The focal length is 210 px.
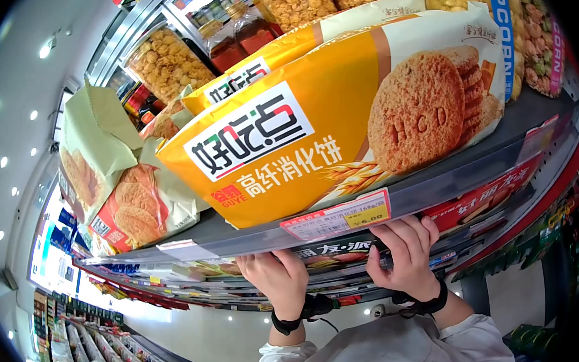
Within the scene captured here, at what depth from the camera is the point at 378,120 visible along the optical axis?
0.09 m

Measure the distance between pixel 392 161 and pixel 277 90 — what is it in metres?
0.07

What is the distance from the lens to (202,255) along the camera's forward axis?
19.3 centimetres

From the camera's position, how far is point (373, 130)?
0.09 metres

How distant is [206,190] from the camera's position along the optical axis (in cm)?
11.8

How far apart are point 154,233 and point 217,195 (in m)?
0.15

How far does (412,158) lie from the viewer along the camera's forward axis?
0.10m

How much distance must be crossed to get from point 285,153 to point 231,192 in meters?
0.04

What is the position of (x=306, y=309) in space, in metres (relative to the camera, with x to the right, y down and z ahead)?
(0.029, 0.202, 0.280)

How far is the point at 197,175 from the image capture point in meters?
0.11

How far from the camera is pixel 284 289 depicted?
0.23 m

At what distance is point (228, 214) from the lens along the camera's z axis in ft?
0.45

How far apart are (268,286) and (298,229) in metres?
0.13

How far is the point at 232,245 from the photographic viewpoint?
6.73 inches

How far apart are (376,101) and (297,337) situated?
15.97 inches

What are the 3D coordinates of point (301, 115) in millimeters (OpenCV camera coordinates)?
(5, -28, 86)

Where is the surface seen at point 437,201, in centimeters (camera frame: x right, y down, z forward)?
(10.5, 1.4, 11.9)
